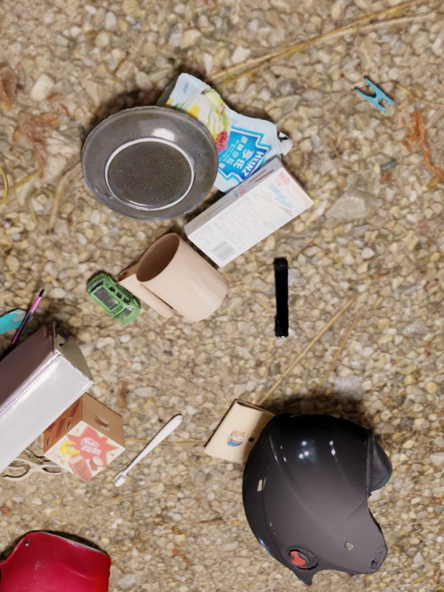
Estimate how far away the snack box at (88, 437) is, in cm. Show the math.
Opposite edges: (57, 465), (114, 411)
Real span across the line of sight ≈ 12.4 cm
Apparent span = sqrt((114 - 57)^2 + (465 - 411)^2) = 79 px
Focal length ≈ 750 px
Depth = focal length * real span / apparent span = 750 * 12.4 / 79 = 117.7 cm
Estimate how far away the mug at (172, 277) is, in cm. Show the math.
Opposite edges: (143, 253), (211, 315)
Real span across the line of sight ≈ 13.0 cm
Apparent span = sqrt((211 - 143)^2 + (315 - 253)^2) = 92 px
Depth = focal length * real span / apparent span = 750 * 13.0 / 92 = 106.0 cm
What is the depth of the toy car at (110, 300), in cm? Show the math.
Opposite edges: (90, 278), (136, 318)
Real span across the line of sight ≈ 8.9 cm
Apparent span = sqrt((136 - 90)^2 + (318 - 278)^2) = 61 px
Depth = focal length * real span / apparent span = 750 * 8.9 / 61 = 109.4 cm
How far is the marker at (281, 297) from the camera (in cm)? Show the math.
Opposite edges: (280, 257), (281, 337)
Real span across the line of sight ≈ 11.9 cm
Apparent span = sqrt((281 - 280)^2 + (337 - 257)^2) = 80 px
Depth = focal length * real span / apparent span = 750 * 11.9 / 80 = 111.6 cm
